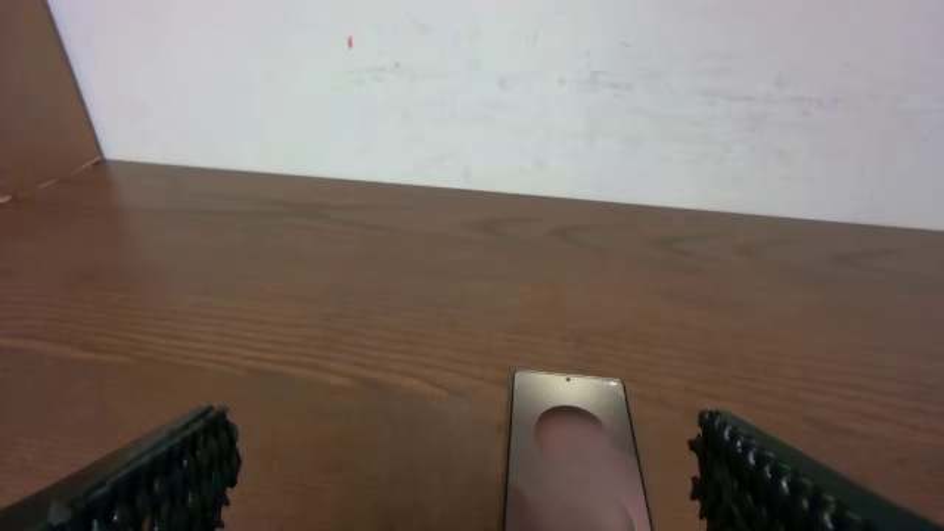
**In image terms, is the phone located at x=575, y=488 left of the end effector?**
nope

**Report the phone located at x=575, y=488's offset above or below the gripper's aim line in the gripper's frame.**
0.160 meters down

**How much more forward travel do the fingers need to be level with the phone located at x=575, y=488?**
0.117 meters

